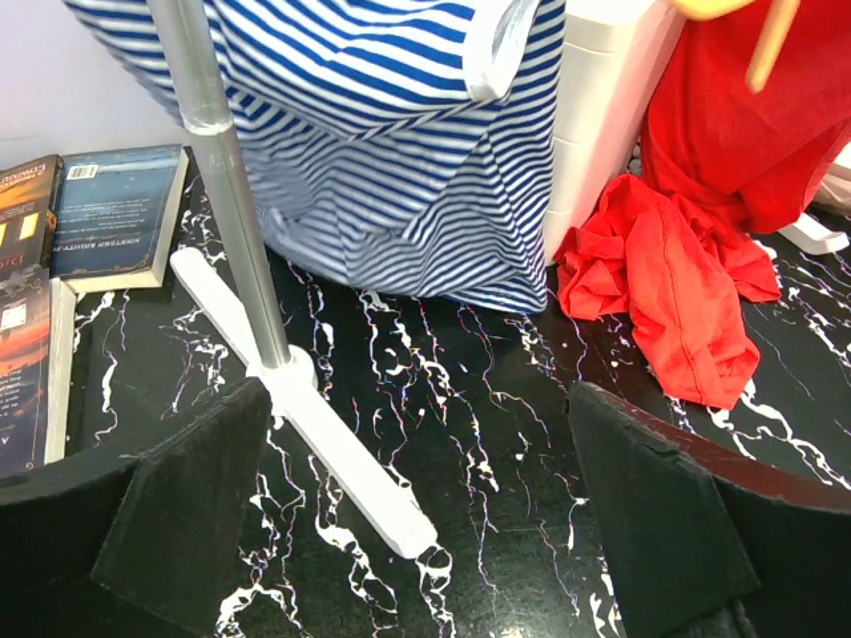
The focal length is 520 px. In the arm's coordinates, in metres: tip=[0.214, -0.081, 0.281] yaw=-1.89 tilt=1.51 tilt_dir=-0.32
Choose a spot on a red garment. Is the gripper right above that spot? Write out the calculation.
Red garment: pixel (737, 160)
Spot straight below the gripper: (411, 582)
Gap right in the image ≈ 0.274 m
Gap up in the image ≈ 0.311 m
Image right, in the arm's axes = (cos(yaw), sin(yaw)) = (cos(-1.89), sin(-1.89)) = (-0.314, -0.949)
Image up, in the arm's axes = (-sin(yaw), cos(yaw)) = (0.949, -0.314)
Move = gap right × image right + gap up × image up = 0.274 × (-0.314, -0.949) + 0.311 × (0.949, -0.314) = (0.209, -0.358) m
New position = tip + move = (0.214, -0.081) + (0.209, -0.358) = (0.423, -0.439) m
Length of the move = √(0.209² + (-0.358)²) = 0.415 m
Lined up (within 0.02 m)? 0.415 ≥ 0.02, so no
